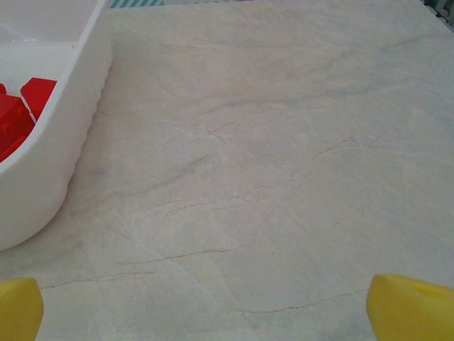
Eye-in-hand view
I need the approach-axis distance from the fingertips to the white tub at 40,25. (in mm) 266 millimeters along the approach axis.
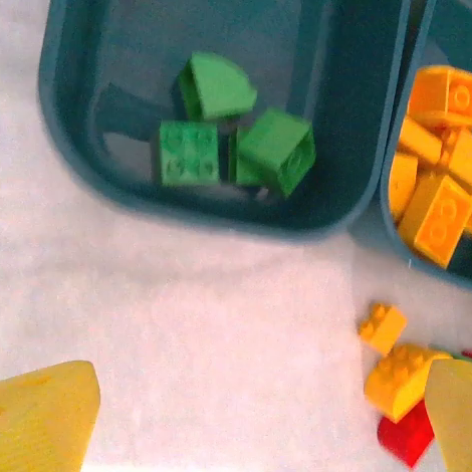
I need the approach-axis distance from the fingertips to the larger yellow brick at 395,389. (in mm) 128 millimeters along the approach axis.
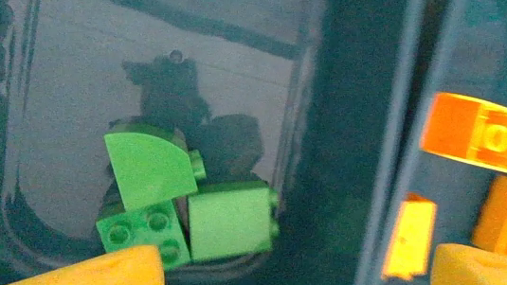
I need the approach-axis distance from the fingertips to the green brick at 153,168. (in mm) 56 millimeters along the approach axis.
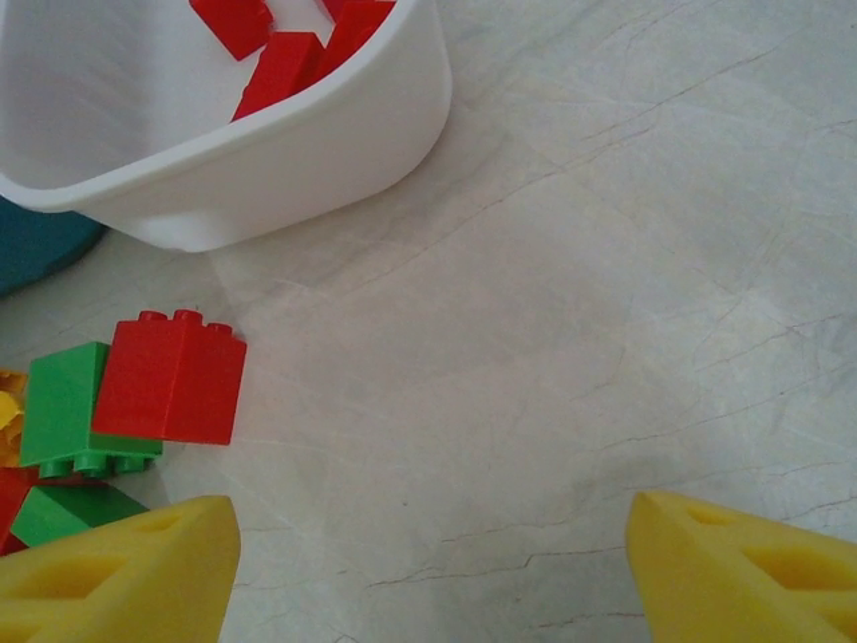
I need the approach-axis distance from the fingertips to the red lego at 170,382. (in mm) 72 millimeters along the approach axis.
